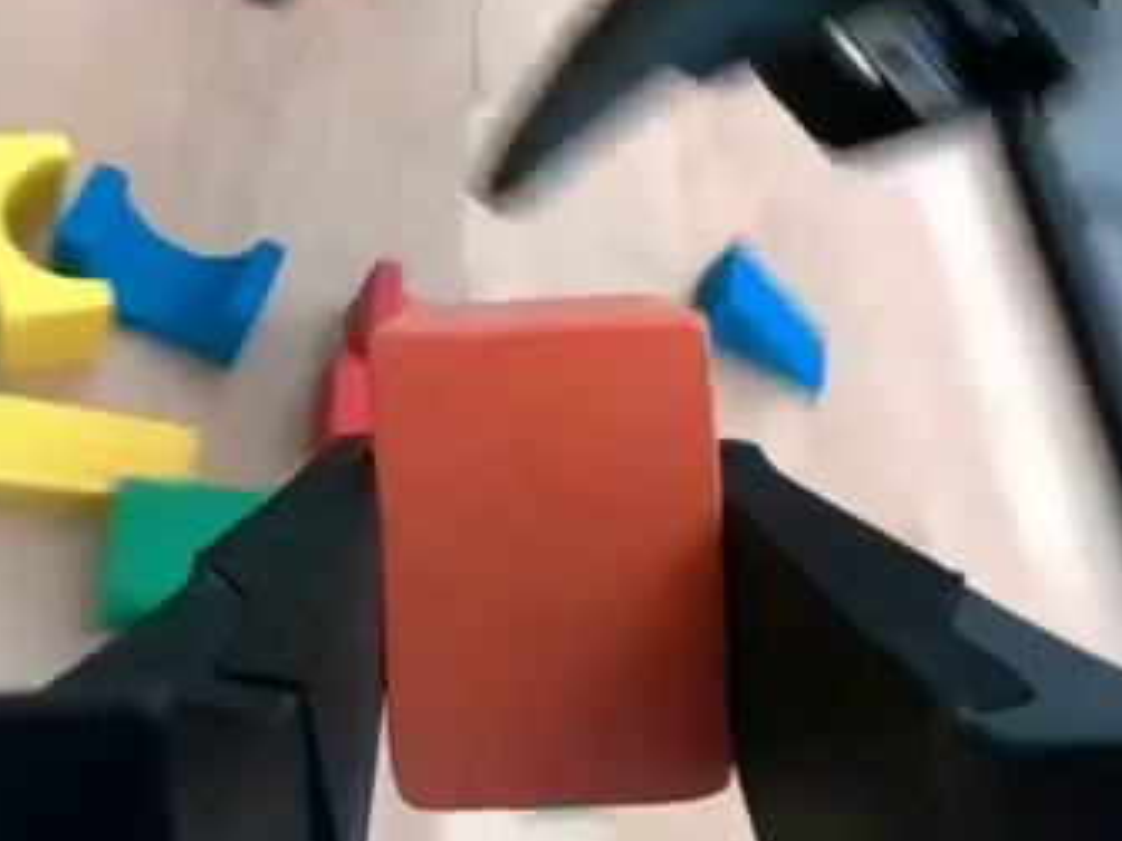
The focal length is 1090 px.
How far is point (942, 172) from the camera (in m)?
0.545
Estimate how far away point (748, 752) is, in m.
0.090
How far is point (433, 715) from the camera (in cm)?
9.1
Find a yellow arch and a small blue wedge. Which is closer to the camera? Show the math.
Yellow arch: pixel (21, 239), depth ≈ 30.0 cm
Small blue wedge: pixel (758, 316), depth ≈ 40.1 cm
Comparison: 30.0 < 40.1
Closer: yellow arch
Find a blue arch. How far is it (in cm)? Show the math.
Pixel: (162, 273)
Endpoints: (60, 218), (263, 313)
Span in pixels = √((263 − 60)² + (313 − 218)²) = 224 px
True span ≈ 6.1 cm
Depth = focal length × true span ÷ span in pixels = 1090 × 6.1 ÷ 224 = 29.7 cm
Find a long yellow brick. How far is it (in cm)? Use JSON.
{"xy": [41, 443], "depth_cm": 27.5}
